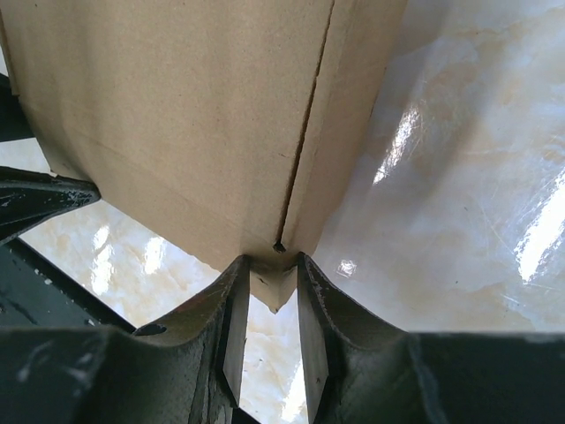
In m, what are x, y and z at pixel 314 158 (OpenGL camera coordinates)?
(0.011, 0.019, -0.115)

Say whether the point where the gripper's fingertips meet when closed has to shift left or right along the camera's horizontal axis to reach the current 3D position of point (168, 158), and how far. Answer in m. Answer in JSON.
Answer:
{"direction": "left", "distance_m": 0.046}

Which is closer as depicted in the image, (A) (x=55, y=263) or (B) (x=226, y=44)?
(B) (x=226, y=44)

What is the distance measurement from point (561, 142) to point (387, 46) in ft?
0.23

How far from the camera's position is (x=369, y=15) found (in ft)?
0.34

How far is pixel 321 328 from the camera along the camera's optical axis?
0.07 m

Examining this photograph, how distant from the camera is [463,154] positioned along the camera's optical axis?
0.14 m

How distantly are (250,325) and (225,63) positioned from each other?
0.502ft

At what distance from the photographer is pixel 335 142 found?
125 millimetres

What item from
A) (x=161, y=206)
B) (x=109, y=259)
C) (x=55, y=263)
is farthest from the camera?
(x=55, y=263)

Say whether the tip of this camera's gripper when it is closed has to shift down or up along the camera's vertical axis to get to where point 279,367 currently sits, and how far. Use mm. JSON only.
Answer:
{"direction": "down", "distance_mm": 72}

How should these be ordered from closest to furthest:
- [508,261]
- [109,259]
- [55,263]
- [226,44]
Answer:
[226,44] → [508,261] → [109,259] → [55,263]

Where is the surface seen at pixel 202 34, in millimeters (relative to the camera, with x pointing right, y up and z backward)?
(-27, 62, -118)

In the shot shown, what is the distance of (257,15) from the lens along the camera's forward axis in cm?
10.5

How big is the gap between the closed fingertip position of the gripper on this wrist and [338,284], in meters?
0.05

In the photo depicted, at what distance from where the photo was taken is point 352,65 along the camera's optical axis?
0.358 feet

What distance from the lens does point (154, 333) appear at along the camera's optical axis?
0.227 feet

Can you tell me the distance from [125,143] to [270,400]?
0.576ft

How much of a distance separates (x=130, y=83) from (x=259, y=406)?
205mm

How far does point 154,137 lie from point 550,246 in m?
0.17

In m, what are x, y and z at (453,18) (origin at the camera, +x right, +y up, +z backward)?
(0.064, 0.073, -0.128)

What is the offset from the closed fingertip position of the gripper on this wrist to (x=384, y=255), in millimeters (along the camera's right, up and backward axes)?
(51, 1, -13)

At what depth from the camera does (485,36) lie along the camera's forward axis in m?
0.12

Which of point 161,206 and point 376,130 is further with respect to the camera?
point 161,206

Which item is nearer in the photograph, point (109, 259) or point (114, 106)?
point (114, 106)

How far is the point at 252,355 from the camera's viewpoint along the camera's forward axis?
21.8 centimetres

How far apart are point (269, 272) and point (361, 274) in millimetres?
50
